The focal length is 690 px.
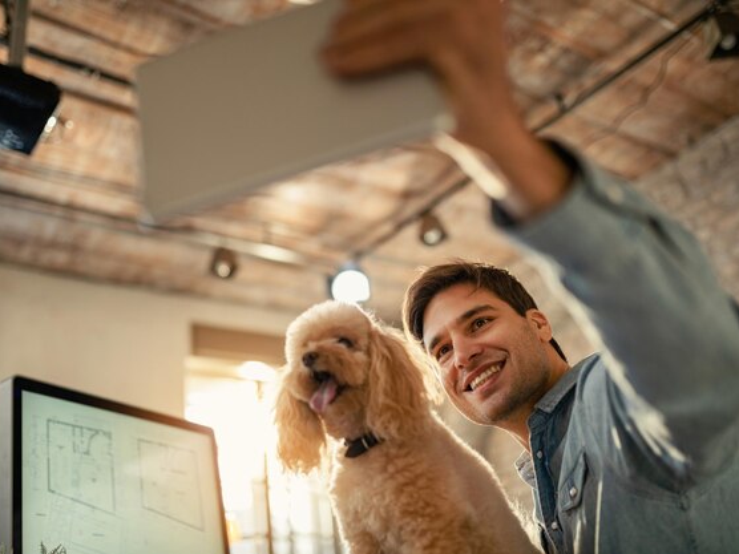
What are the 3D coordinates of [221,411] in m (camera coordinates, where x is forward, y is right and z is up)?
(5.42, -1.16, -1.05)

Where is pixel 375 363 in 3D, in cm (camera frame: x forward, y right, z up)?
(180, 2, -22)

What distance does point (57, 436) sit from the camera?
4.79 ft

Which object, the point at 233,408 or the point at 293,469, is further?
the point at 233,408

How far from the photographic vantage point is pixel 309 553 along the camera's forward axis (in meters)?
5.25

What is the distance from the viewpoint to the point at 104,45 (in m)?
3.18

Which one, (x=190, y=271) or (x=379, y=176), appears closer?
(x=379, y=176)

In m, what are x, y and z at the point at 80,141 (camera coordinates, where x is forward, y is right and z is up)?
(3.72, -1.57, 0.73)

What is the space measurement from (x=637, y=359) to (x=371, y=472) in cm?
97

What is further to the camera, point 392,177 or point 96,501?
point 392,177

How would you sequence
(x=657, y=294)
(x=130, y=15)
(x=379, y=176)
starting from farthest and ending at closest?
(x=379, y=176), (x=130, y=15), (x=657, y=294)

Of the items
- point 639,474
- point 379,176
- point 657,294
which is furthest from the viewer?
point 379,176

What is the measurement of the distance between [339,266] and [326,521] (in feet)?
6.82

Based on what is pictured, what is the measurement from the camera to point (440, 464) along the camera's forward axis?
1.48 m

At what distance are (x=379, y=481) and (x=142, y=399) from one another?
3680 millimetres

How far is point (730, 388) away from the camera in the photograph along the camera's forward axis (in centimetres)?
61

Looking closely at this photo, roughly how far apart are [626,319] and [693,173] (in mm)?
4427

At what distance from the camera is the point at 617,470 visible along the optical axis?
825mm

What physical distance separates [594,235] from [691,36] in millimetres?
3538

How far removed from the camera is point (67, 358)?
180 inches

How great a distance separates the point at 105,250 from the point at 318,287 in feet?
5.56

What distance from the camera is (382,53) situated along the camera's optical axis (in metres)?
0.52

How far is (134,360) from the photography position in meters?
4.84
